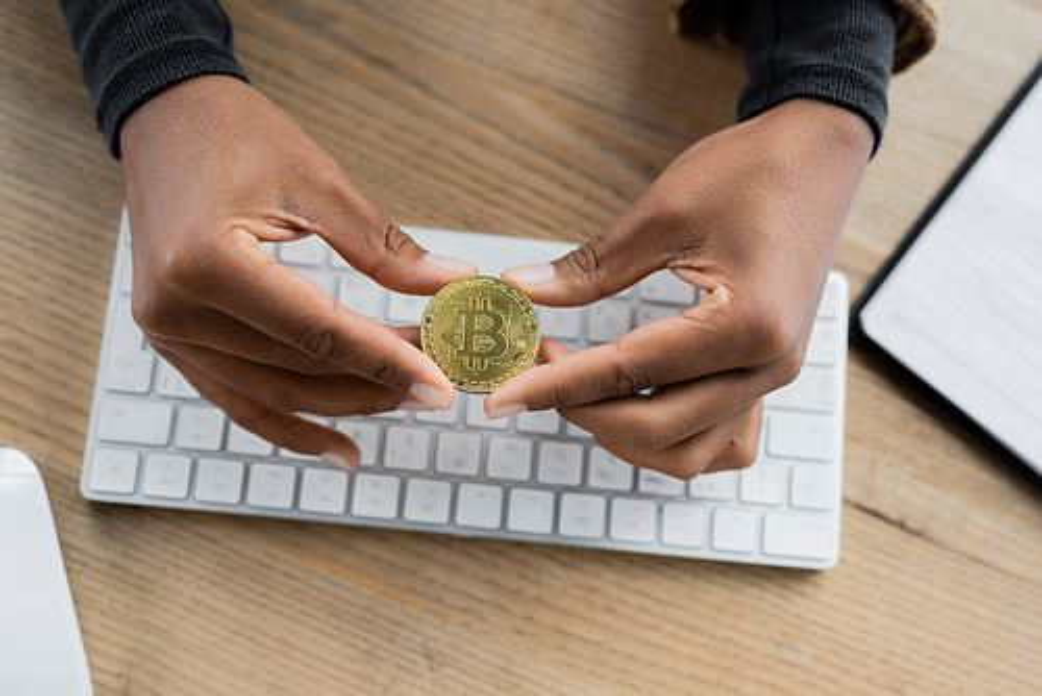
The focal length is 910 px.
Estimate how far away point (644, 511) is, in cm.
34.9
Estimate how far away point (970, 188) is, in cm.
37.2
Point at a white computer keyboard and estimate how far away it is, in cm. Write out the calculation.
Position in the image: (476, 449)
Edge pixels: (94, 411), (838, 461)
Span in pixels = √((838 - 94)² + (461 - 411)²) = 746 px
True span ≈ 28.4 cm
Depth = focal length × true span / span in pixels = 910 × 28.4 / 746 = 34.6 cm
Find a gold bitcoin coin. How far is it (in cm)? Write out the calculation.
Position in the image: (480, 332)
Edge pixels: (424, 313), (536, 351)
Span in pixels = √((536 - 424)² + (351 - 313)²) = 118 px
True span ≈ 4.0 cm
Depth = focal length × true span / span in pixels = 910 × 4.0 / 118 = 30.8 cm
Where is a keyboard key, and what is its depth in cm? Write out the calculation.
Position in the image: (134, 421)
Edge pixels: (98, 417), (169, 426)
Span in pixels = √((169 - 98)² + (426 - 417)²) = 72 px
True span ≈ 2.7 cm
Depth = focal length × true span / span in pixels = 910 × 2.7 / 72 = 34.1 cm
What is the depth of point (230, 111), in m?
0.290
